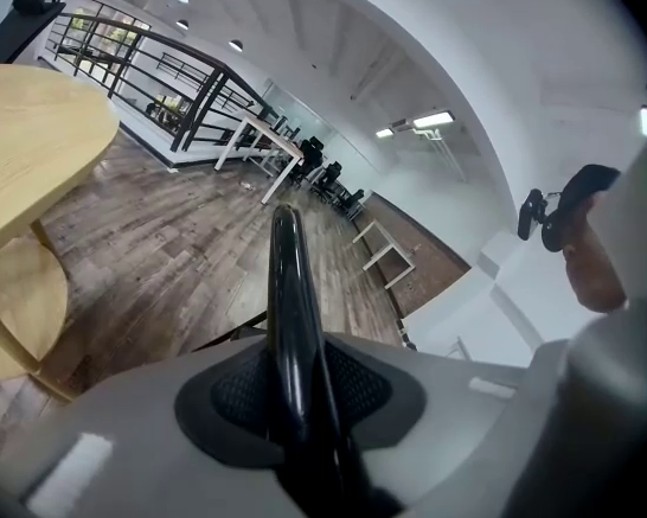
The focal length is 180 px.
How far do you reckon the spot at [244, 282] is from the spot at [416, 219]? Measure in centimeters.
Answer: 405.9 centimeters
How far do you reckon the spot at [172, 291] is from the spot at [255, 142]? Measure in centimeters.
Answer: 277.1 centimeters
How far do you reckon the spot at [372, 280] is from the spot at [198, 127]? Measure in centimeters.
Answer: 341.1 centimeters
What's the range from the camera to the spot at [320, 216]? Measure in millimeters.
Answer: 3709 millimeters
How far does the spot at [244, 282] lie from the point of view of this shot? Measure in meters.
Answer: 1.058 meters
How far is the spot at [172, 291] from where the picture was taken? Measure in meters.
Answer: 0.660 meters
